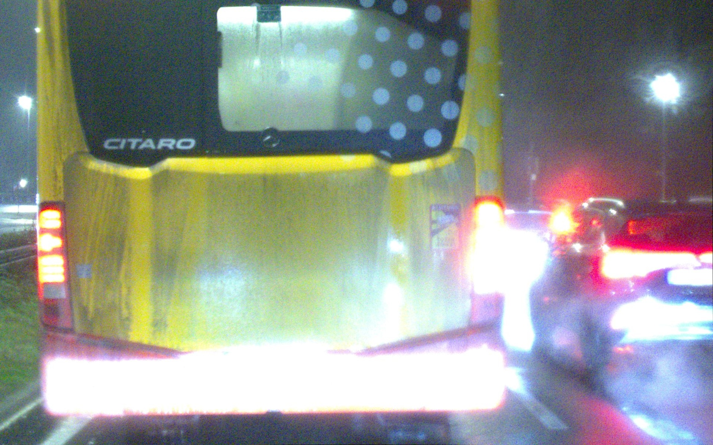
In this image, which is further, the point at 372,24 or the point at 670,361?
the point at 670,361

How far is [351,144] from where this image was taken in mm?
6555

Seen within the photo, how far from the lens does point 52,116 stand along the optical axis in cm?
651

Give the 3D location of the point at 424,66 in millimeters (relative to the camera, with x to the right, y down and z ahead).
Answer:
(360, -774, 6537)

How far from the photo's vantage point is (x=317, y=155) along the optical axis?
651 centimetres

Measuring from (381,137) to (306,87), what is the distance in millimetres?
463

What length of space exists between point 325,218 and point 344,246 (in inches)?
6.7

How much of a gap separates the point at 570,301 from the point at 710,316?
1332mm

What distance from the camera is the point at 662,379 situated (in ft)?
34.8

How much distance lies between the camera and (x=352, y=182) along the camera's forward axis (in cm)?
651

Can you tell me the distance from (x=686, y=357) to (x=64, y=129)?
5.29m

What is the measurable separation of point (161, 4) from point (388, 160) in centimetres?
140

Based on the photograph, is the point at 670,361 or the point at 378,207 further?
the point at 670,361

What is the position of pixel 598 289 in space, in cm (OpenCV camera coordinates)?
(202, 58, 1052)

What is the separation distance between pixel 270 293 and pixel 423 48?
1486 mm

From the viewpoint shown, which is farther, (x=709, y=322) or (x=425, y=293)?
(x=709, y=322)

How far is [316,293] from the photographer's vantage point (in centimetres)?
653

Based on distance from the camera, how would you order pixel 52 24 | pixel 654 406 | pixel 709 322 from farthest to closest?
1. pixel 709 322
2. pixel 654 406
3. pixel 52 24

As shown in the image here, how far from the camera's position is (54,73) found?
6510 millimetres

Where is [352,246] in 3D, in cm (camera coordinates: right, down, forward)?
(-1, 15, 652)

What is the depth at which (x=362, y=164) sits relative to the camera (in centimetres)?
656

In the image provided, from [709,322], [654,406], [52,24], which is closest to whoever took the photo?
[52,24]

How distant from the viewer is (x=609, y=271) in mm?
11312
